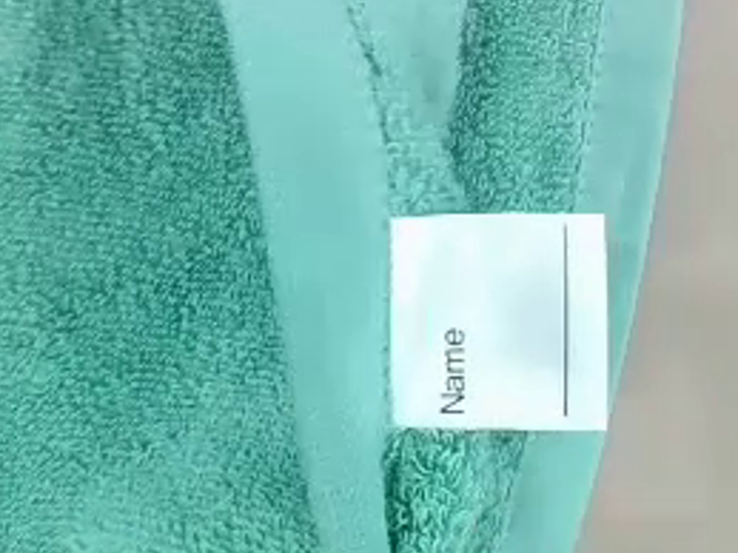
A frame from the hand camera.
Please work out how wide the white label is. [millimetres] Roughly is fine. Digits only.

30

For this image, determine the depth of the green towel. [millimetres] Roughly is fine. Digits only.

178

How far are the white label at (500, 323) and the green towel at (61, 226) from each other (millimetres)? Roughly is fine. Digits only.

84

camera to the white label distance pls
[millimetres] Roughly is fine. Digits only.

140

